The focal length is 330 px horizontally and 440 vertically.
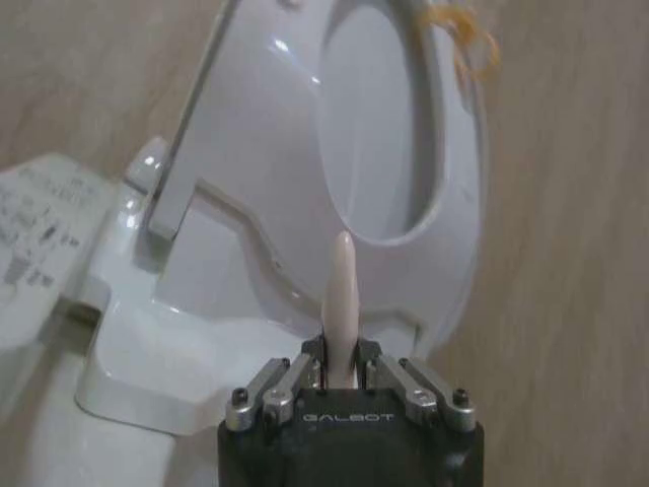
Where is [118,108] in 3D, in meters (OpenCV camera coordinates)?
(-0.347, -0.174, 0.536)

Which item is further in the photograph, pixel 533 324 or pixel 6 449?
pixel 533 324

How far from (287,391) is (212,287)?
0.22 metres

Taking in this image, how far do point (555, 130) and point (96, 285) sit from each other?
87.0 cm

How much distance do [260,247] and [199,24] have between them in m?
0.43

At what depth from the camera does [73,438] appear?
0.20 meters

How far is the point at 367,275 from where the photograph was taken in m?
0.38

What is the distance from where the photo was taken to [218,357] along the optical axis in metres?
0.30

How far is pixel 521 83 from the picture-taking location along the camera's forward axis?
84.3 cm

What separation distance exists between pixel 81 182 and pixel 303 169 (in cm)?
21.0

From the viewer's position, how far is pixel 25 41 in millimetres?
474

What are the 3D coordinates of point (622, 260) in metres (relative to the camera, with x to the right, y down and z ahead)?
(0.509, 0.015, 0.562)

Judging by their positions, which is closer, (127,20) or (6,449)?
(6,449)

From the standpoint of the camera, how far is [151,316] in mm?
285

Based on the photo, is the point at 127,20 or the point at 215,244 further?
the point at 127,20

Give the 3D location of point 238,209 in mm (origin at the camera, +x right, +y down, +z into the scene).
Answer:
(-84, -28, 309)

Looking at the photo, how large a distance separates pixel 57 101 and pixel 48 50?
0.182 ft

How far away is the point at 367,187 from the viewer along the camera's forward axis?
1.447 feet

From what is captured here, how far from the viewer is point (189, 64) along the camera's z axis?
586mm

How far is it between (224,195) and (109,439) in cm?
16.5

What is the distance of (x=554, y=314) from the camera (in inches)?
24.23

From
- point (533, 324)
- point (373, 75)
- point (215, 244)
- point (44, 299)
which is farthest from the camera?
point (533, 324)

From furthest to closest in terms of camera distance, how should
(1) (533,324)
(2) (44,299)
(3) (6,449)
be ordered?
(1) (533,324) > (3) (6,449) > (2) (44,299)
